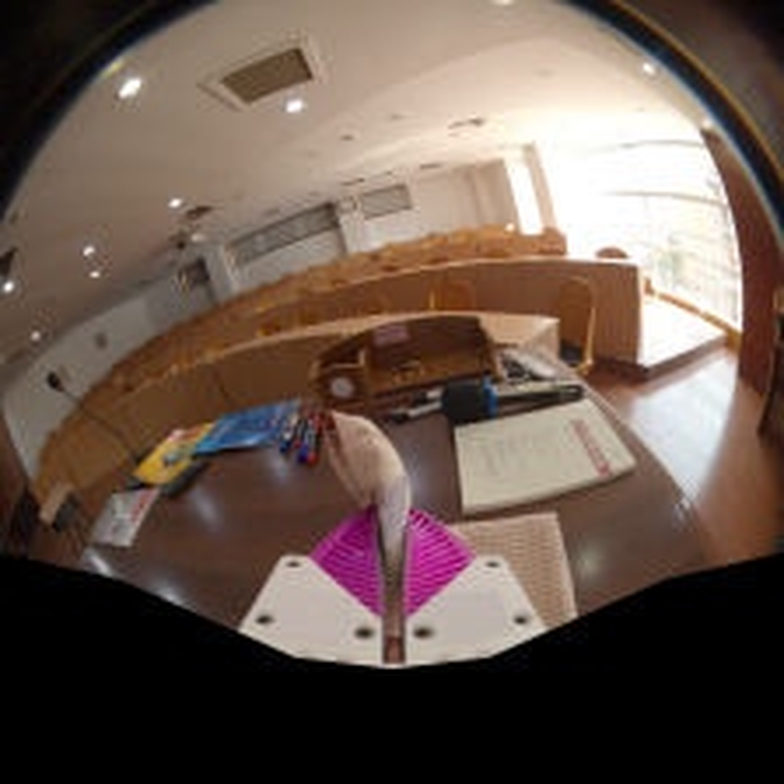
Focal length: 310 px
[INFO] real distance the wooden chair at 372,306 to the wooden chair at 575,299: 68 inches.
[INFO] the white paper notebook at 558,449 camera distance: 15 inches.
